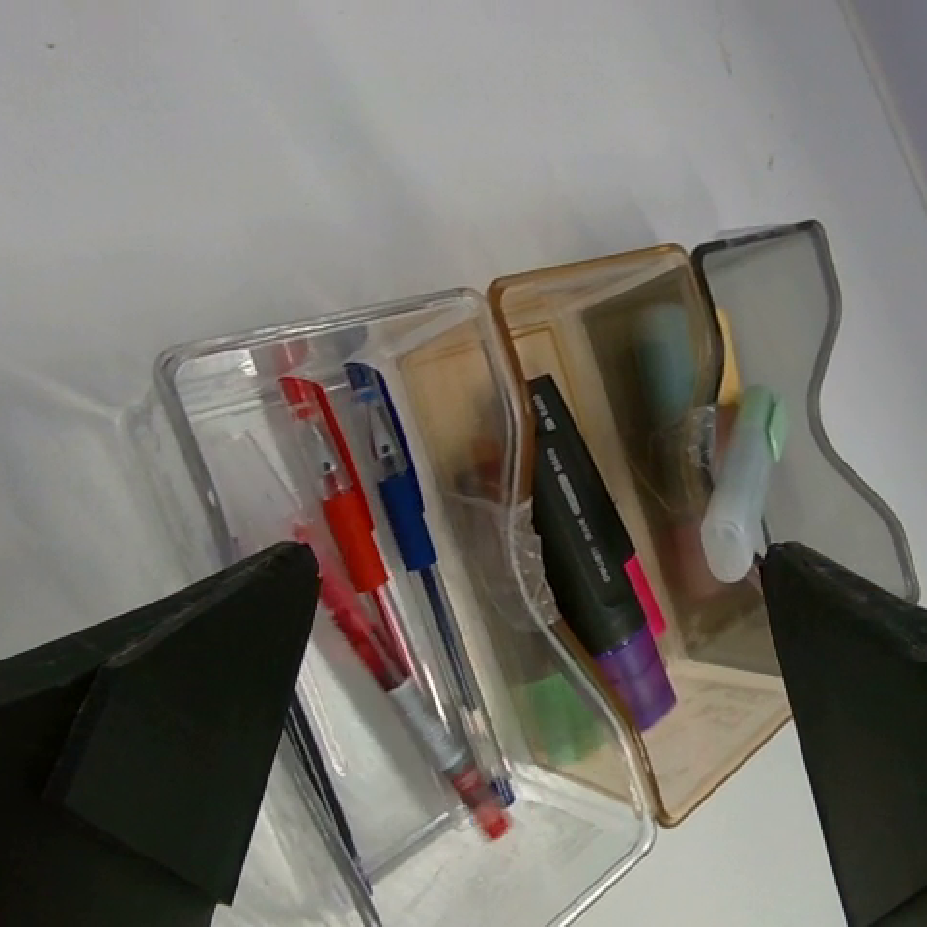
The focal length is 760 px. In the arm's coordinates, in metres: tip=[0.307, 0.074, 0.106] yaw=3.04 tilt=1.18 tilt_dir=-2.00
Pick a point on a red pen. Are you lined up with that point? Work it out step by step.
Red pen: at (344, 506)
Spot straight below the gripper: (356, 573)
Gap right in the image ≈ -0.005 m
Gap up in the image ≈ 0.019 m
Image right, in the arm's axes = (cos(yaw), sin(yaw)) = (cos(3.04), sin(3.04)) = (-0.995, 0.101)
Image up, in the arm's axes = (-sin(yaw), cos(yaw)) = (-0.101, -0.995)
Move = gap right × image right + gap up × image up = -0.005 × (-0.995, 0.101) + 0.019 × (-0.101, -0.995) = (0.003, -0.019) m
Goal = tip + move = (0.307, 0.074) + (0.003, -0.019) = (0.310, 0.055) m
Distance to move = √(0.003² + (-0.019)²) = 0.019 m
Lined up (within 0.02 m)? 0.019 < 0.02, so yes
